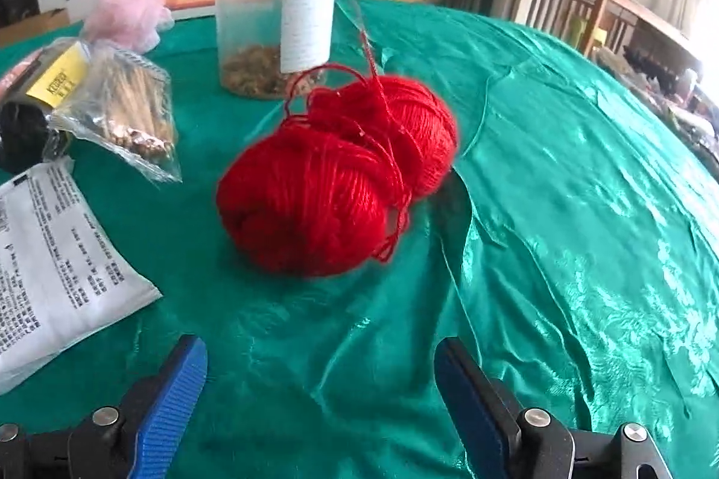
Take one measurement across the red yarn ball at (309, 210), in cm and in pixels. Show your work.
True size ≈ 4.8 cm
Edges: (282, 272), (341, 137)
Apparent size = √((341 - 282)² + (272 - 137)²) = 147 px
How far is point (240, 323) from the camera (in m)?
0.126
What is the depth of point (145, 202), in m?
0.162
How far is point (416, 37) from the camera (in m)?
0.343
